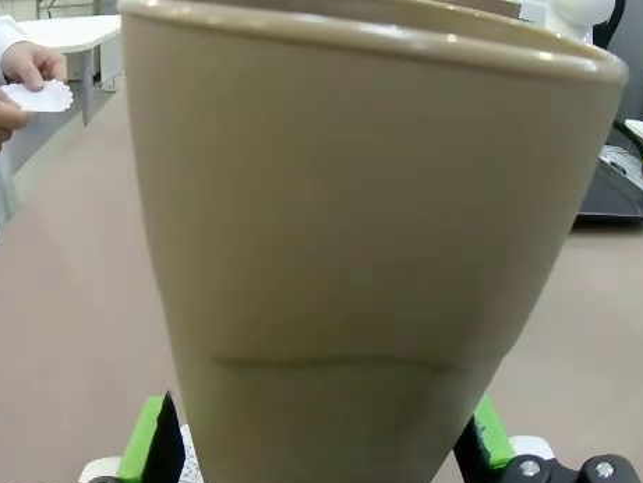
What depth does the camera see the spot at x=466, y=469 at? 11.6 cm
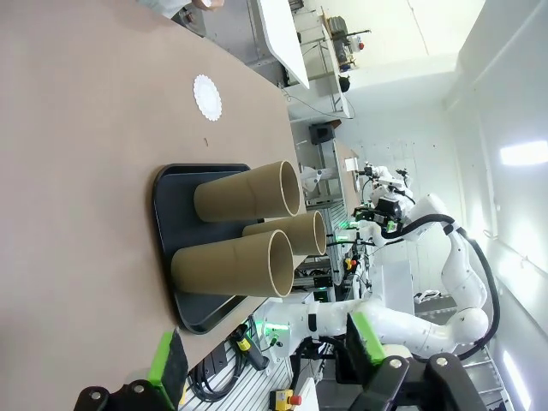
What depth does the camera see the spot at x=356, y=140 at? 373.9 cm
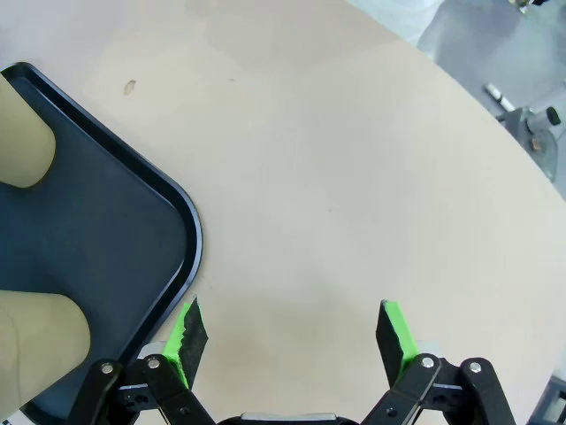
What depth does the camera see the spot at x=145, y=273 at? 22.8 cm
